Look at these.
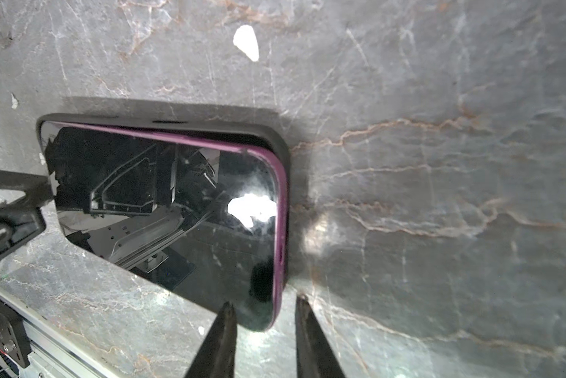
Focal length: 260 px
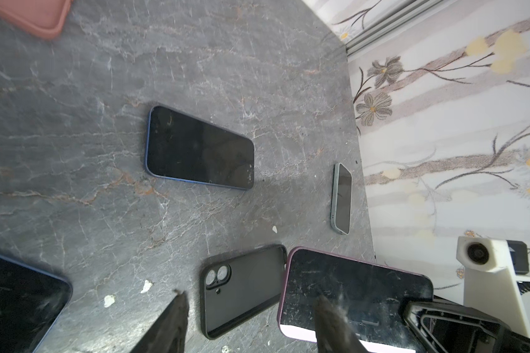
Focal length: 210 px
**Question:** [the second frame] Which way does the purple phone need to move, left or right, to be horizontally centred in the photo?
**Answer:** left

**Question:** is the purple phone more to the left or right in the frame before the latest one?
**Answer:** left

